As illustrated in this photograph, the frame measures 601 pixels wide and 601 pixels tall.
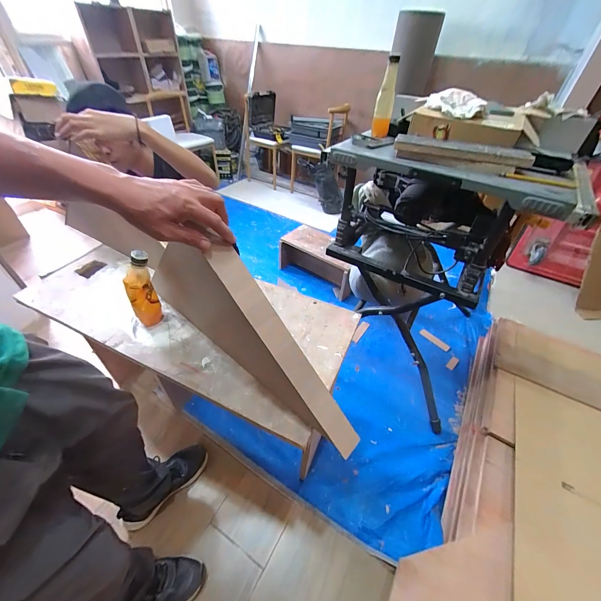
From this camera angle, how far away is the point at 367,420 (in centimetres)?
109.6

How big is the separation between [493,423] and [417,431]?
0.26 m

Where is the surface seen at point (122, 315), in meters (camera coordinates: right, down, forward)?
(-0.432, 0.038, 0.672)

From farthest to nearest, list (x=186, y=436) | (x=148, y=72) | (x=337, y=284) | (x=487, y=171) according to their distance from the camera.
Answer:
(x=148, y=72) > (x=337, y=284) > (x=186, y=436) > (x=487, y=171)

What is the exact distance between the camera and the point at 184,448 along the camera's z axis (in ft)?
3.23

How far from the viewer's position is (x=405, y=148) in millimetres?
696

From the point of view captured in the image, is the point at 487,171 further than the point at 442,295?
No

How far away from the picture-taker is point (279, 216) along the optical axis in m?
2.20

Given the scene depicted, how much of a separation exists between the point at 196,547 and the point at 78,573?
1.768 feet

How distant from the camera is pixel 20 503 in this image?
1.017 ft

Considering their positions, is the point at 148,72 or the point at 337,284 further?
the point at 148,72

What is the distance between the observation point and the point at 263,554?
802 mm

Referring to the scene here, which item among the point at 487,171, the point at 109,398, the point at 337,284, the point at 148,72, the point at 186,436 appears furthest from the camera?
the point at 148,72

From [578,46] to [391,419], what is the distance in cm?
244.4

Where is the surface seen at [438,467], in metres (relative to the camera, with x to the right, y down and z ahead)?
(0.477, 0.579, 0.965)

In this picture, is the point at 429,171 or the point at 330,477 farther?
the point at 330,477

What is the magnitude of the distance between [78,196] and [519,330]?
1.55 meters

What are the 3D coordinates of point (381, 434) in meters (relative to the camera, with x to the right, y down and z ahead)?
(0.306, 0.510, 1.055)

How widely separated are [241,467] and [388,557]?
1.659 ft

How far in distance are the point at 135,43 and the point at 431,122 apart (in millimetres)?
2347

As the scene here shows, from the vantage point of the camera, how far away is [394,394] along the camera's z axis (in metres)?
1.18

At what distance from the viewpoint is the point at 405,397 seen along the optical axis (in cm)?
116.6

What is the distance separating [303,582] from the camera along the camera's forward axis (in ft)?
2.55
